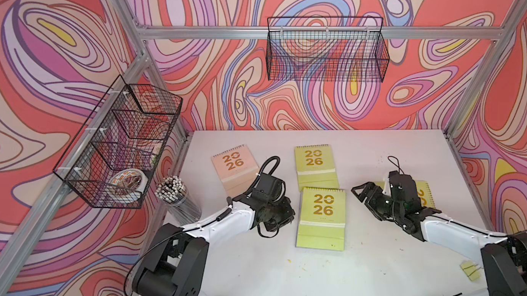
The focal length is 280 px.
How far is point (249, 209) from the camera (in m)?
0.63
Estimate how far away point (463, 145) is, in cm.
117.9
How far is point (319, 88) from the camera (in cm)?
110.5
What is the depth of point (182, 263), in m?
0.45
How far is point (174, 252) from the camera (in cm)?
49.3
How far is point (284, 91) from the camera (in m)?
1.10
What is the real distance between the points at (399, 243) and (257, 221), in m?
0.50
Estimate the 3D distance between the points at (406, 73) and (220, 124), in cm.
79.1
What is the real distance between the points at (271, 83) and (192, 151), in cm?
44.7
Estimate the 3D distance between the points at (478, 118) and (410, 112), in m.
0.25
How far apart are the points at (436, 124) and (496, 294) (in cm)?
91.5
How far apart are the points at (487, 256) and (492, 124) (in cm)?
72.9
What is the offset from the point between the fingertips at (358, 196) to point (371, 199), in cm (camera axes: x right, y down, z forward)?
1.5, -0.8, -10.9
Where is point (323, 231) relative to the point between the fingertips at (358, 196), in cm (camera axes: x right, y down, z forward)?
-11.5, 11.3, -0.2
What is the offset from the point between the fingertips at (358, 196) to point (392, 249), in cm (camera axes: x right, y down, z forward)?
10.7, 16.9, -1.2
